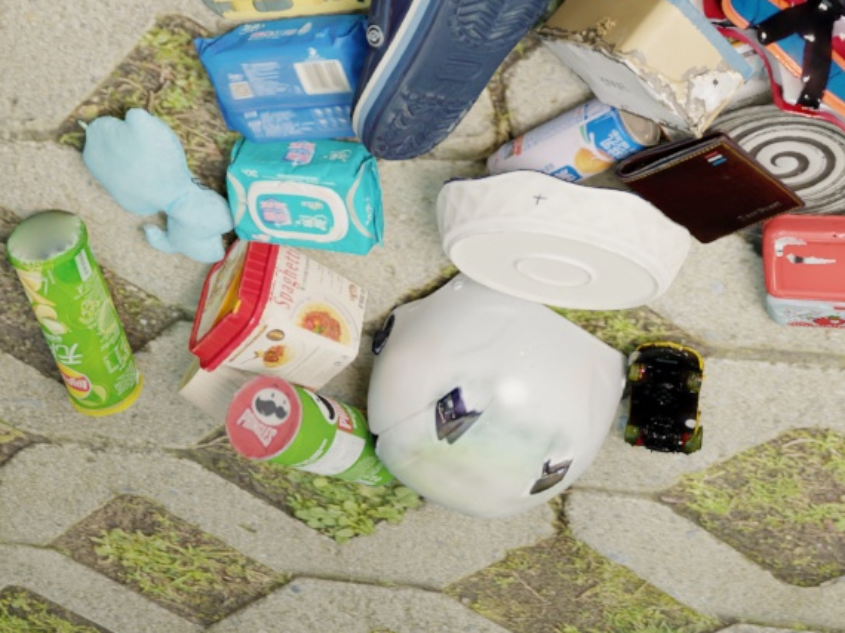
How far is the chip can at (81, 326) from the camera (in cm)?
128.2
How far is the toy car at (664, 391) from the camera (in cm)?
122.7
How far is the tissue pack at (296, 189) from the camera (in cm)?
113.9
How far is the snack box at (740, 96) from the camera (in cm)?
99.6
